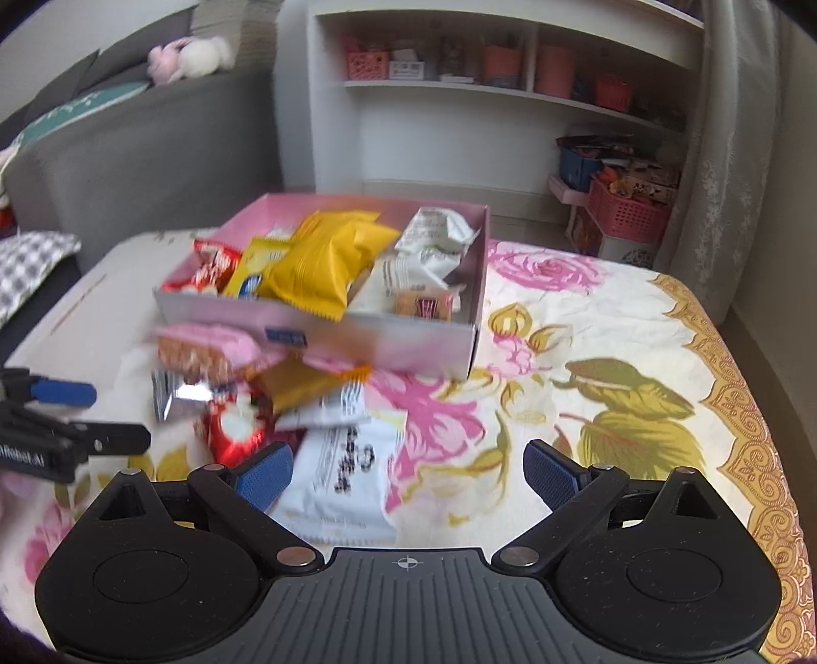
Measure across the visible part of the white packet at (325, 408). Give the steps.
Physical size ≈ 4.8 cm
Endpoints: (278, 418), (363, 400)
Size in pixels = sqrt((363 - 278)^2 + (418 - 400)^2) = 87 px
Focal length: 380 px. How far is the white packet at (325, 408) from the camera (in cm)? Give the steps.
Depth = focal length * physical size / size in pixels = 380 * 4.8 / 87 = 21.0 cm
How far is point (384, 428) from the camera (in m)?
0.21
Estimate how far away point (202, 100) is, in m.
0.61
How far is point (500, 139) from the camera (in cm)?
103.1
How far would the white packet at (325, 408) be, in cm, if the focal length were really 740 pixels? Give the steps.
Depth = focal length * physical size / size in pixels = 740 * 4.8 / 87 = 40.8 cm
